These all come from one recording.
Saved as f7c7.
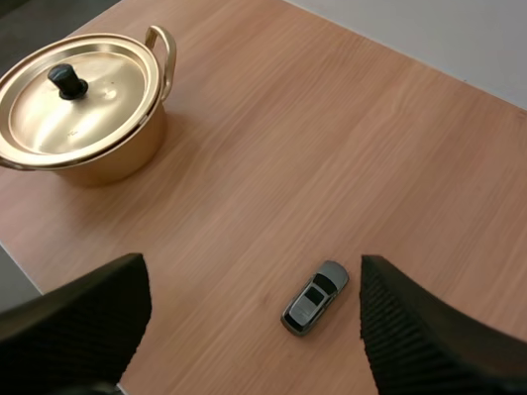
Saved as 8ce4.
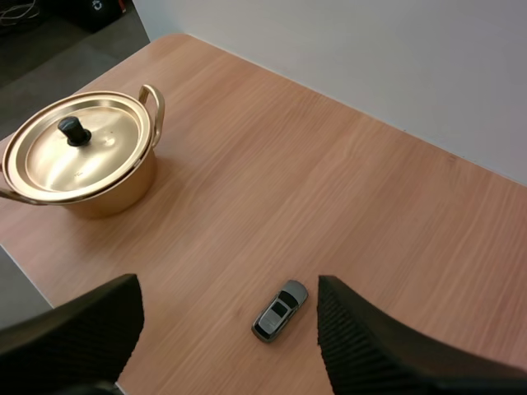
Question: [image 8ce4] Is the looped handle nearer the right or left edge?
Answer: left

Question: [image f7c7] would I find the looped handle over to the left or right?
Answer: left

